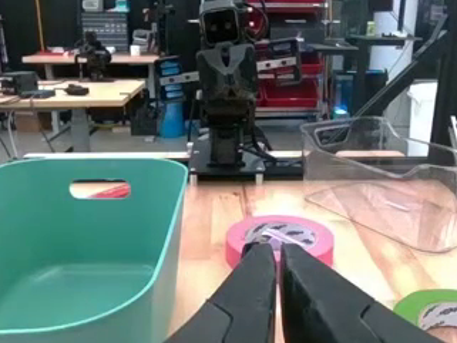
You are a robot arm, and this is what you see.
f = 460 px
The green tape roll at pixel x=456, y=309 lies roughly 34.1 cm from the fingertips.
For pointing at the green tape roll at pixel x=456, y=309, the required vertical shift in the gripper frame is down.
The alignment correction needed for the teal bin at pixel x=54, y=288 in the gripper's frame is 18.8 cm left and 18.7 cm down.
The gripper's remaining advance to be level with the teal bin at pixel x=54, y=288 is 28.7 cm.
